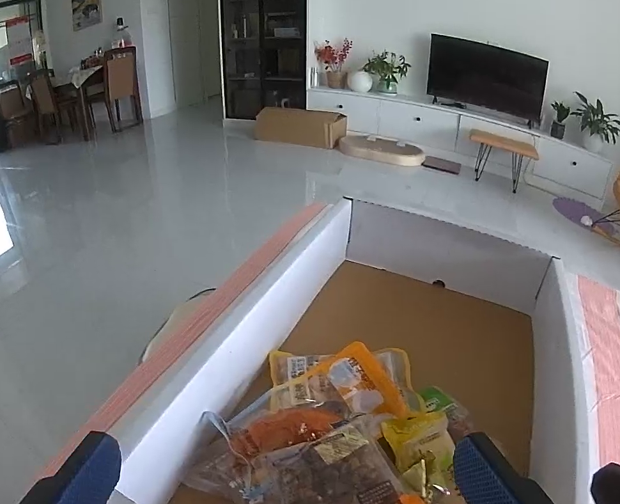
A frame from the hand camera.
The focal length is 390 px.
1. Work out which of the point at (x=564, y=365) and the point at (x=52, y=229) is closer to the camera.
The point at (x=564, y=365)
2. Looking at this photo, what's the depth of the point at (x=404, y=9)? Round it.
~2.5 m
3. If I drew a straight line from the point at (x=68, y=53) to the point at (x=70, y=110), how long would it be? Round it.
~1.1 m
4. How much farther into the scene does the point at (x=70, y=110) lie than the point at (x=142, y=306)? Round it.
~2.1 m
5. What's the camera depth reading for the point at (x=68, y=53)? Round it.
~3.8 m
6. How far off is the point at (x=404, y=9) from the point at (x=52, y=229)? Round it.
~2.7 m
